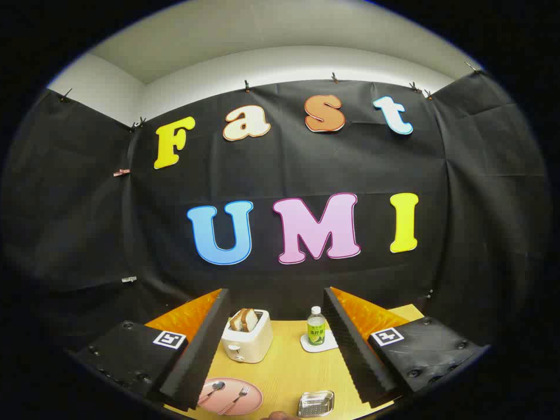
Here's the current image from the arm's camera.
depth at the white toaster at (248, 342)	42.9 cm
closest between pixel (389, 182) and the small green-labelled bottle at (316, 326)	the small green-labelled bottle at (316, 326)
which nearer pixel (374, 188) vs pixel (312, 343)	pixel (312, 343)
